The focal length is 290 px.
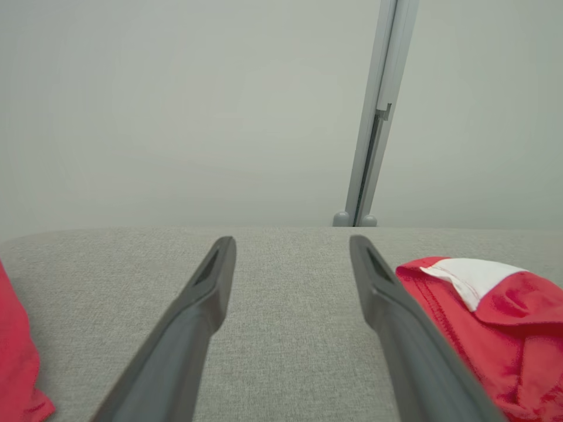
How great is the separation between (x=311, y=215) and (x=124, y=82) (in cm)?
48.9

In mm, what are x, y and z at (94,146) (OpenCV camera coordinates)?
(-398, -138, 637)

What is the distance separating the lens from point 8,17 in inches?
20.63

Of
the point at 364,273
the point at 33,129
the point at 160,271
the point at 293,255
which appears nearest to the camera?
the point at 364,273

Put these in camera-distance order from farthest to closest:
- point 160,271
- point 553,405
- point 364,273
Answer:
point 160,271
point 553,405
point 364,273

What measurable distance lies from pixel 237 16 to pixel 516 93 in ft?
1.976

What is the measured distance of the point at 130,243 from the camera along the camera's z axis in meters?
0.355

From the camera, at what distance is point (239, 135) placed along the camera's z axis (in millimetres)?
637

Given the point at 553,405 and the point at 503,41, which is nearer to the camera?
the point at 553,405

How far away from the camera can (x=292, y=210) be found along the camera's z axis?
2.378 feet

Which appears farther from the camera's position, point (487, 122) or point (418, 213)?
point (418, 213)

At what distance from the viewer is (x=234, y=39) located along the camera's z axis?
555 mm

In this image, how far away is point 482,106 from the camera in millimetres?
602

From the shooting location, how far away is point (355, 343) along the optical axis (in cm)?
21.5

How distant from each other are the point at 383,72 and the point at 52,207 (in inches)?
31.69

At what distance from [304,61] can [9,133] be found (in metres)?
0.629

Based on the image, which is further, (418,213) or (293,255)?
(418,213)

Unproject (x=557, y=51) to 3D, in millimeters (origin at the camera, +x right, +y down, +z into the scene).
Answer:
(576, -336, 550)

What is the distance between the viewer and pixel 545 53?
553 millimetres

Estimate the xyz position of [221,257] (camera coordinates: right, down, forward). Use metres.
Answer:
(-0.019, 0.015, 0.093)

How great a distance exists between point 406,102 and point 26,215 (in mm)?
914

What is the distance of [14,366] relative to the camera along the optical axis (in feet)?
0.563

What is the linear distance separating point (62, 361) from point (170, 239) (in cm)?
17.9
